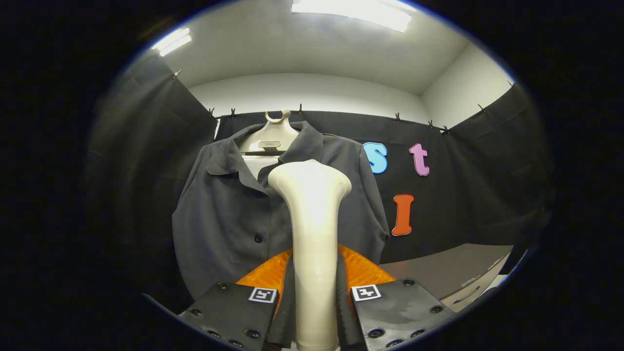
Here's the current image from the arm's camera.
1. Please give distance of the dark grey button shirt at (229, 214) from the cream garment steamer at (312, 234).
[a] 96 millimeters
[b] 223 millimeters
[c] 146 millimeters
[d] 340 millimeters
[b] 223 millimeters
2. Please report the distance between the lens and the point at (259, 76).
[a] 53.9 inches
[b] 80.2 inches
[b] 80.2 inches
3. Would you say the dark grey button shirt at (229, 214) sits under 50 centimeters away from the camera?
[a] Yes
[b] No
[a] Yes
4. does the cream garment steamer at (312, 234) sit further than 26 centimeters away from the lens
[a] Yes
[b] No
[b] No
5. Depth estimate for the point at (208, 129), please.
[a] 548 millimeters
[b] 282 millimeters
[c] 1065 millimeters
[c] 1065 millimeters
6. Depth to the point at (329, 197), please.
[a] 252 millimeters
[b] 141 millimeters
[b] 141 millimeters
